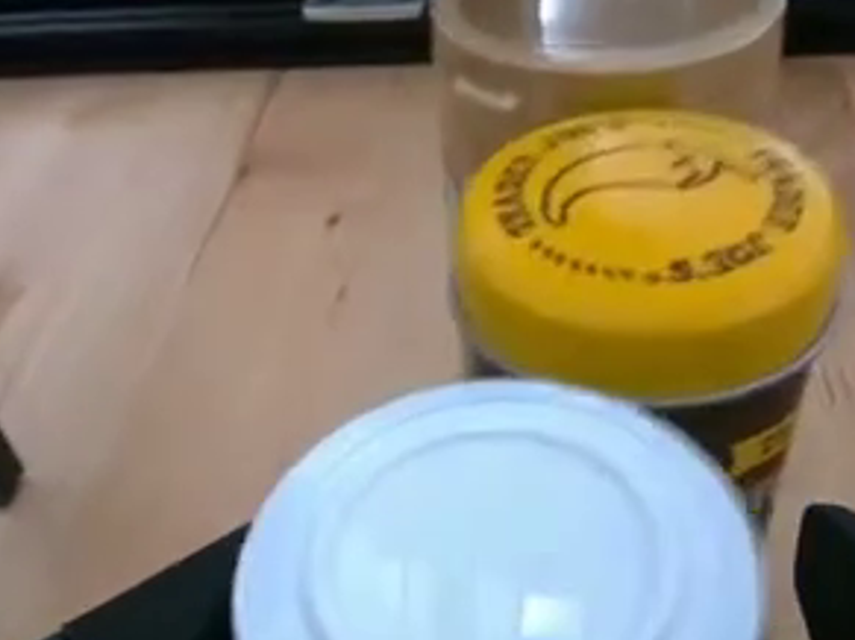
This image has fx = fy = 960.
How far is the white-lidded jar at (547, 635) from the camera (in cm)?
7.5
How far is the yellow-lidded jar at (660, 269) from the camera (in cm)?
11.8
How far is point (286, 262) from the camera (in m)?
0.297
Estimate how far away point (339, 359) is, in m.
0.262
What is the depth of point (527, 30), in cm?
16.2
